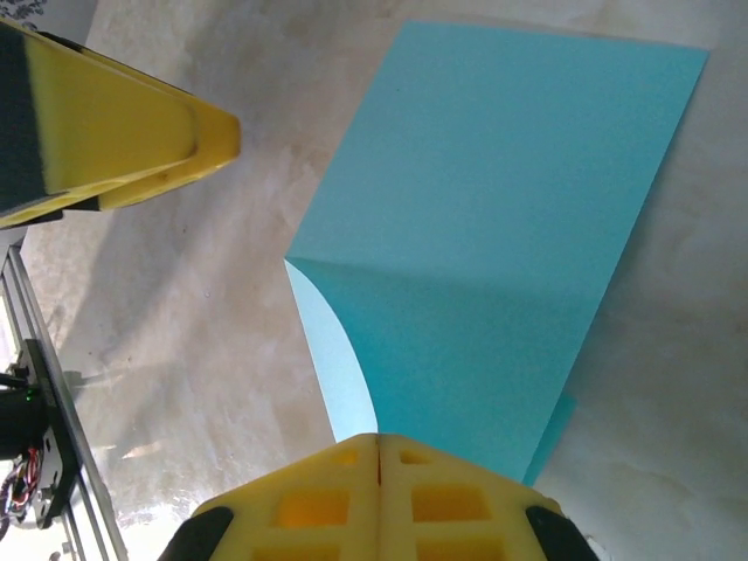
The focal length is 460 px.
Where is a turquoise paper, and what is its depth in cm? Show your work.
Location: (471, 216)
Edges: (332, 162), (608, 281)
Apparent size = sqrt((608 - 332)^2 + (281 - 162)^2) = 301 px
Actual size ≈ 9.8 cm
Depth = focal length * actual size / apparent size = 460 * 9.8 / 301 = 15.0 cm
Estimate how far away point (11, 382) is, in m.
0.445
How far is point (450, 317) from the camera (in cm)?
13.6
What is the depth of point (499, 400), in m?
0.129
